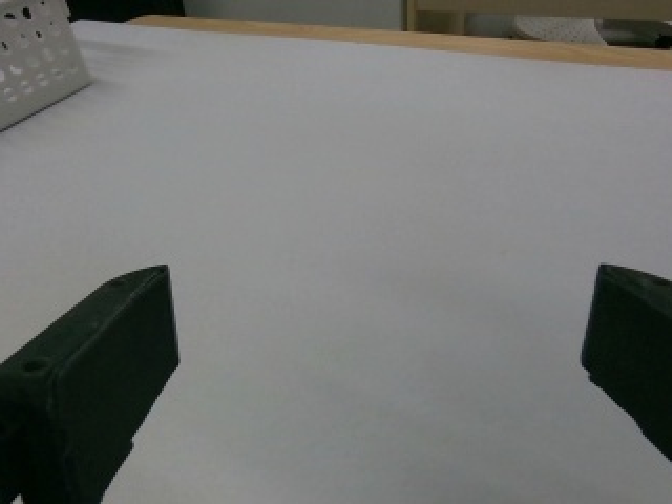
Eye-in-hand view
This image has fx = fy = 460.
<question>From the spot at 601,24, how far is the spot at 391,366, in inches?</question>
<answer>79.5 inches</answer>
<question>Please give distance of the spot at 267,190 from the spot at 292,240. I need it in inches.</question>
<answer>2.0 inches</answer>
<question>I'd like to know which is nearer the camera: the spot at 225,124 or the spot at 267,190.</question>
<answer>the spot at 267,190</answer>
